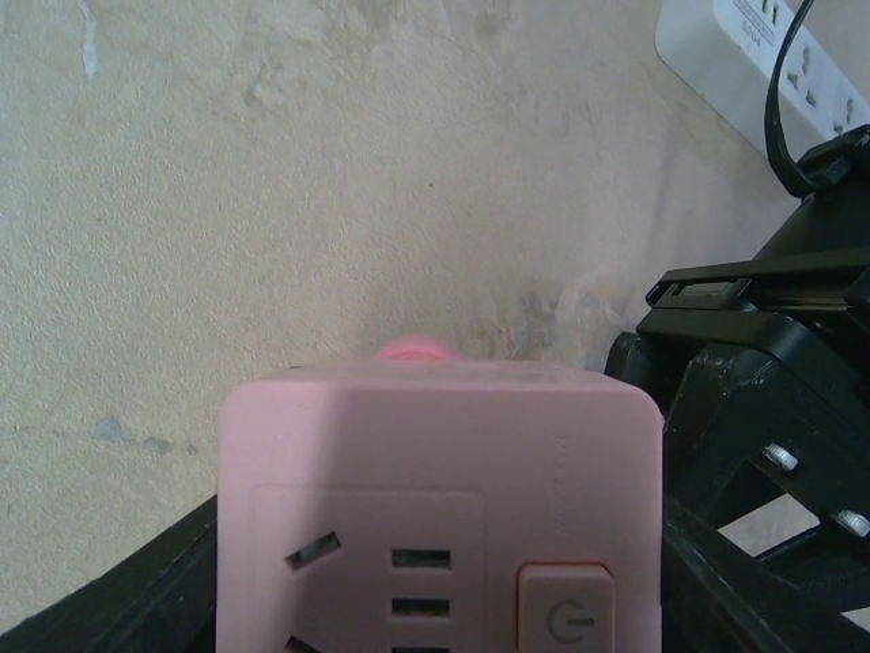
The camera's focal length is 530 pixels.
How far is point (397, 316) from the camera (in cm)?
17.7
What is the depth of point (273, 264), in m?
0.16
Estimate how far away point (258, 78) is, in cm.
15.8
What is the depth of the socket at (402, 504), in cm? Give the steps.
Real span ≈ 5.8 cm
Endpoints: (218, 504), (661, 504)
Span in pixels = 661 − 218 = 443 px
Depth = focal length × real span / span in pixels = 530 × 5.8 / 443 = 6.9 cm
